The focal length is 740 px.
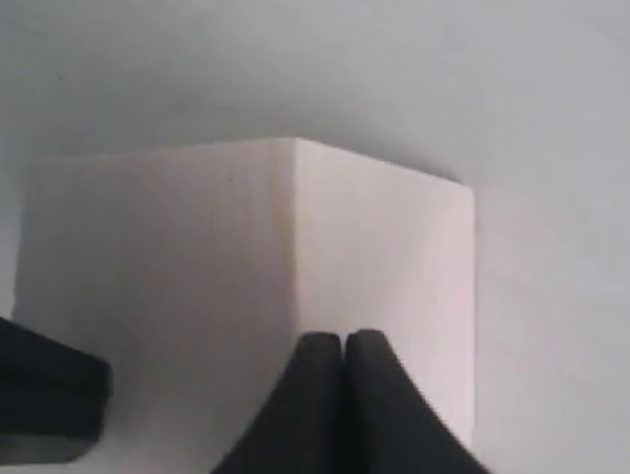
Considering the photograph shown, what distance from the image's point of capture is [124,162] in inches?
6.17

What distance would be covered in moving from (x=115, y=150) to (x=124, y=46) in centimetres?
4.0

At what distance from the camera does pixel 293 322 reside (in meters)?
0.13

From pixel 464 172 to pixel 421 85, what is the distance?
2.9 cm

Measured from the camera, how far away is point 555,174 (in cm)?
18.6

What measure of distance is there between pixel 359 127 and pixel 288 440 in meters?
0.14

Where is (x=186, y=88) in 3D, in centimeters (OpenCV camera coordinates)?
(-4.6, -5.2, 26.1)

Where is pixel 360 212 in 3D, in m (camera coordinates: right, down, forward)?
(0.009, -0.005, 0.148)

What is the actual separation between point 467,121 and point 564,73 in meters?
0.03

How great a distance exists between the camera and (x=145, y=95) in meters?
0.27

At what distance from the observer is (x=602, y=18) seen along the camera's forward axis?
7.10 inches

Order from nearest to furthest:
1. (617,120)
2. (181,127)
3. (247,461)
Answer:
1. (247,461)
2. (617,120)
3. (181,127)

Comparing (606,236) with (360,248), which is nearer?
(360,248)

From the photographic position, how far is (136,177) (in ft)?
0.51

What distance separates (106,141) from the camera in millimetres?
283

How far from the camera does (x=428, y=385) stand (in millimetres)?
171

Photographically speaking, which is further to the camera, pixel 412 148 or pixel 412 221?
pixel 412 148

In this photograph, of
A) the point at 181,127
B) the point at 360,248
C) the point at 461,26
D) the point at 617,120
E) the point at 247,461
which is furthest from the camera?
the point at 181,127

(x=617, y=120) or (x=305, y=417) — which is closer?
(x=305, y=417)

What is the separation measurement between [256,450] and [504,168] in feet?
0.43

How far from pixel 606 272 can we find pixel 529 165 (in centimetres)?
3.3

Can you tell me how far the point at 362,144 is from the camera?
0.716 feet

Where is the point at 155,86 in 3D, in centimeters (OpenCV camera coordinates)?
(-5.8, -5.5, 26.9)
